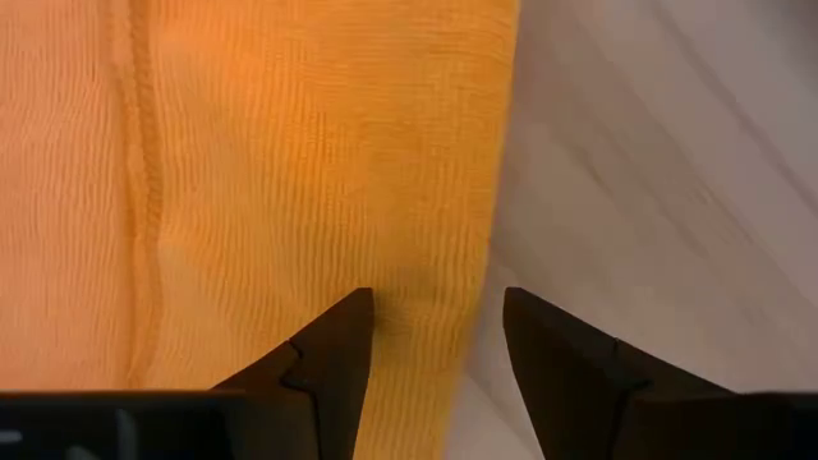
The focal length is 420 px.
From the hand's current position, the yellow towel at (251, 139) is to the left.
In the gripper's frame, the yellow towel sits relative to its pointing line, up or down, at 3.9 cm up.
